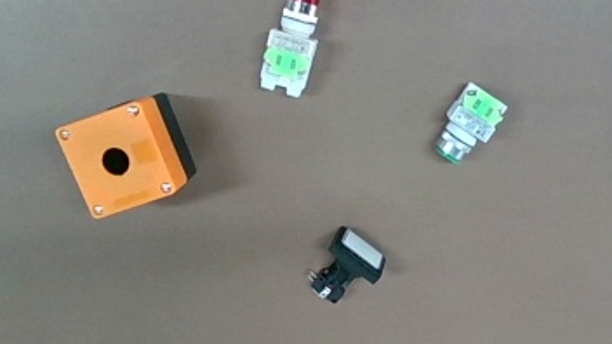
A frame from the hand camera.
Operator: Does a 140 millimetres opening suffice to grasp the orange box across its width? Return a boolean.
Robot: true
Operator: Estimate the camera's range to the orange box. A rough figure will do. Say it as you would aloud.
Robot: five hundred twenty millimetres
